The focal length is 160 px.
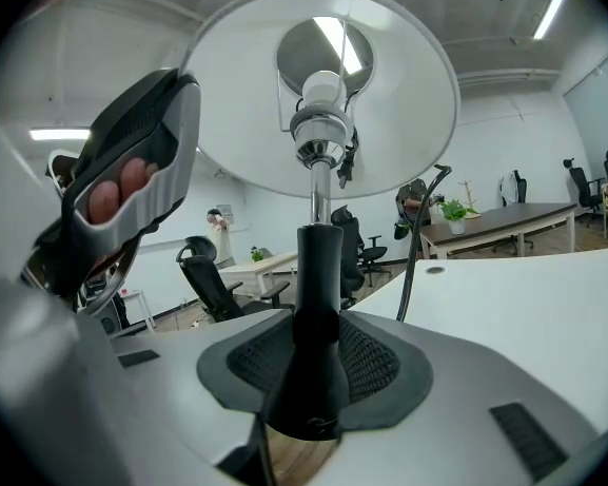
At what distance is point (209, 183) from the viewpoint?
4.097 metres

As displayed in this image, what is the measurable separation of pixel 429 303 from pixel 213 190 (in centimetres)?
514.7

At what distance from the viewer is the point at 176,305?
3.087 meters

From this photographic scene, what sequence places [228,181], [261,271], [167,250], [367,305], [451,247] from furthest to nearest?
[228,181] → [167,250] → [261,271] → [451,247] → [367,305]

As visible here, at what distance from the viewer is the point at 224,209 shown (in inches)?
174.79

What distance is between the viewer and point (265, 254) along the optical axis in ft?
7.499

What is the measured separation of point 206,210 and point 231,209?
0.790 metres

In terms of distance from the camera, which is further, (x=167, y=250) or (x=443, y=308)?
(x=167, y=250)

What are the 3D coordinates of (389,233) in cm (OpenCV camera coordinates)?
(161.4, -16.9, 277.8)

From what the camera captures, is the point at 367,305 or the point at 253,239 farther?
the point at 253,239

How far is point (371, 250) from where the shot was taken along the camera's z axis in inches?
93.02

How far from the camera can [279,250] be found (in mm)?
4472

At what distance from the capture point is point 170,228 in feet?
10.605

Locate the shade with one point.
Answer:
(398,107)

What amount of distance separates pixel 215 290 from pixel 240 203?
15.117ft

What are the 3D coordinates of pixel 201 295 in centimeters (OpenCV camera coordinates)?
(-71.7, 37.3, 100.8)

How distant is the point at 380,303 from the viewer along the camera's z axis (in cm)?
41.2

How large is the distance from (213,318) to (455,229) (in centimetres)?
162.2

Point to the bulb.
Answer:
(321, 93)
